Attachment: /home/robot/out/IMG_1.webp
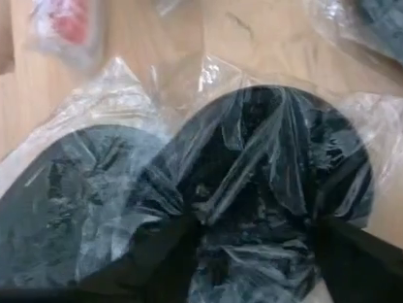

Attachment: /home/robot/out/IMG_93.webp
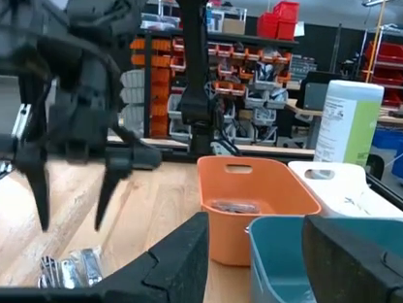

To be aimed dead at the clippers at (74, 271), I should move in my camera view down.
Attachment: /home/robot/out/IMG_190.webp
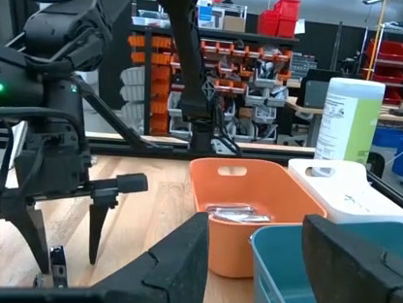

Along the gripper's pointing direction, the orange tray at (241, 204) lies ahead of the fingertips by 15.2 in.
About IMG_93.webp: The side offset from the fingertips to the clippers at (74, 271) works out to 6.9 in left.
